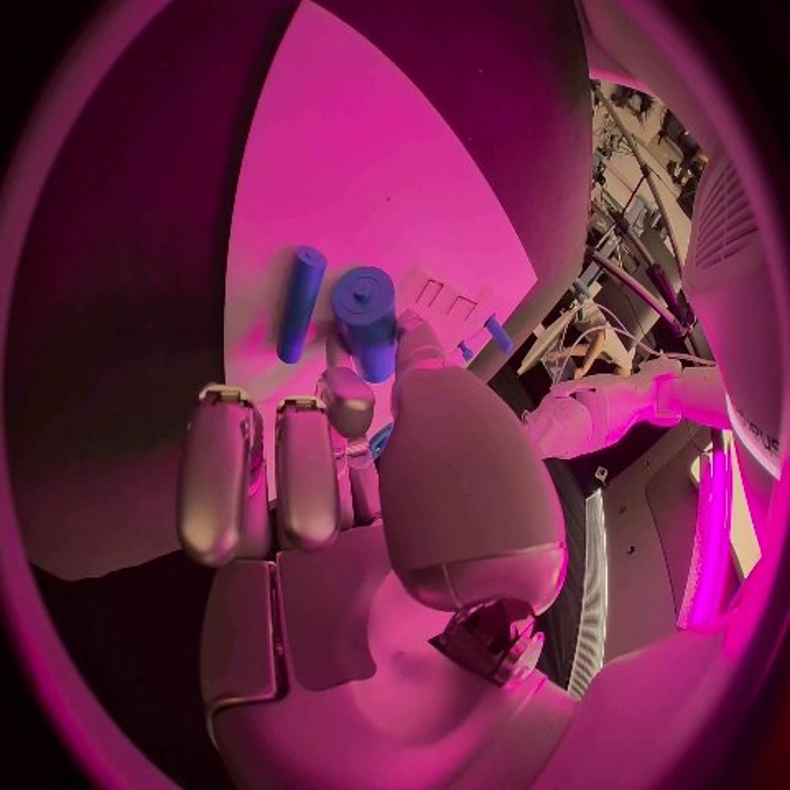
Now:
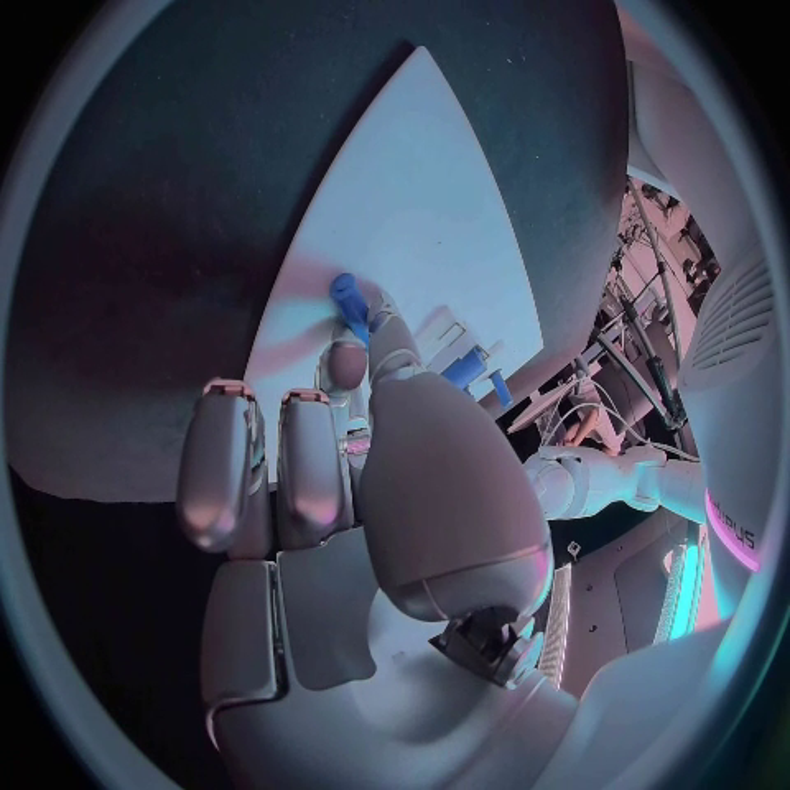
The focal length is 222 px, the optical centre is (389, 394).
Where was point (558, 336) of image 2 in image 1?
[551, 264]
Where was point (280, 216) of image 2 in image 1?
[208, 237]
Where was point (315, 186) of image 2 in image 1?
[233, 192]
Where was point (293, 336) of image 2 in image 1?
[261, 350]
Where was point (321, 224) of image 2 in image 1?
[251, 227]
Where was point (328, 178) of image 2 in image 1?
[243, 178]
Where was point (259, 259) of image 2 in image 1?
[201, 288]
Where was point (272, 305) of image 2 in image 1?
[229, 327]
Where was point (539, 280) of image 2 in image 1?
[516, 209]
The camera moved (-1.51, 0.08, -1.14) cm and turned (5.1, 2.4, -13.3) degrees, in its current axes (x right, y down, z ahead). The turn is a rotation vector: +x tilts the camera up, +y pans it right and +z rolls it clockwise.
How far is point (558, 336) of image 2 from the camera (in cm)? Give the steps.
Match in image 1: (551, 264)
Lens distortion: too large to triangulate
Estimated depth ≈ 33.7 cm
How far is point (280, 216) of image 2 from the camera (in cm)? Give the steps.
Match in image 1: (208, 237)
Lens distortion: too large to triangulate
Estimated depth ≈ 7.4 cm
